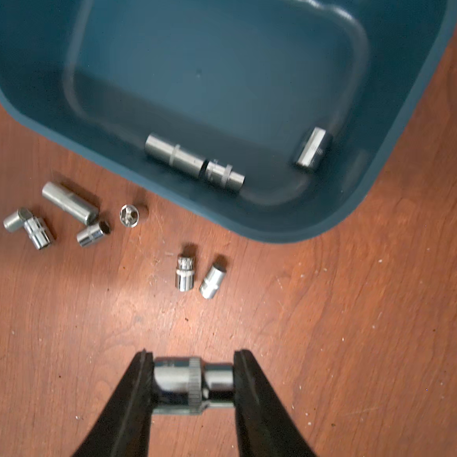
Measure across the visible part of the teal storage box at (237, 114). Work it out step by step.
Physical size ≈ 22.3 cm
Edges: (10, 114), (412, 114)
Size in pixels = 412 − 10 = 402 px
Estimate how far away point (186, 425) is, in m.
0.242
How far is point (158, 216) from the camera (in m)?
0.226
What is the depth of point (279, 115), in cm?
19.5
